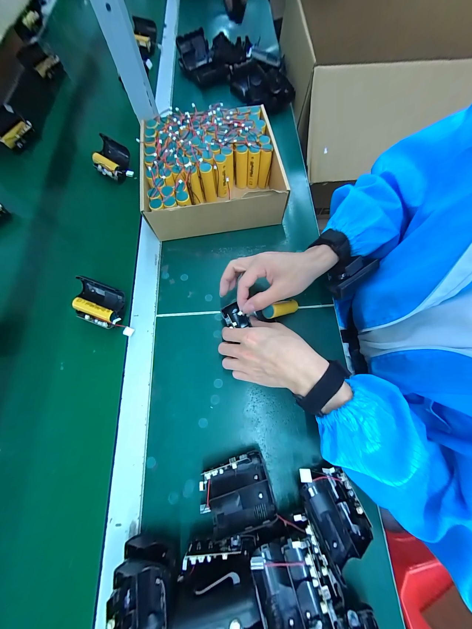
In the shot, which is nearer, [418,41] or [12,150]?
[12,150]

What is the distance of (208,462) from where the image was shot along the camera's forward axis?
287 millimetres

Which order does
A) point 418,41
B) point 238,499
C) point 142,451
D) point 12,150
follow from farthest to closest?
1. point 418,41
2. point 12,150
3. point 142,451
4. point 238,499

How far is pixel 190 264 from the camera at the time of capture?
0.384 metres

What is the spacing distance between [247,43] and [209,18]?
212 millimetres

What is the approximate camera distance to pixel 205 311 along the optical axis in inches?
13.98

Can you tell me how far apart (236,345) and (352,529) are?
0.851 feet

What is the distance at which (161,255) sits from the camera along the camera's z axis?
0.390 m

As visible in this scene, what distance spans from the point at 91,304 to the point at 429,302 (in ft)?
1.424

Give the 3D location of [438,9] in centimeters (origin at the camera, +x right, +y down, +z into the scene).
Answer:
(56.3, -85.1, 59.0)

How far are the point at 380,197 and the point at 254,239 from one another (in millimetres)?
196

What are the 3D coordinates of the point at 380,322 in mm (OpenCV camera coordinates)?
(187, 10, 274)

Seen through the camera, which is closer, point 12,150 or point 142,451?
point 142,451

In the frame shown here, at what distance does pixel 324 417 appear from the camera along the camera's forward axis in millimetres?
231

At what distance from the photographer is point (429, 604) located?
1.388 ft

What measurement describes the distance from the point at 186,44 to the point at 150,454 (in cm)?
92.2

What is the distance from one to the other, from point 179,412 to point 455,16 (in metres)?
1.254

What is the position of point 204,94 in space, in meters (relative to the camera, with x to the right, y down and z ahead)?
(-0.084, -0.587, 0.566)

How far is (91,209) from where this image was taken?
80.9cm

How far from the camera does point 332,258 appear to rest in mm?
277

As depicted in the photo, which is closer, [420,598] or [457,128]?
[457,128]

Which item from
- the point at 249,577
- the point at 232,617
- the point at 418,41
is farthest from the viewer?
the point at 418,41

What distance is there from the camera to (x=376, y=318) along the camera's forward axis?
0.282 m
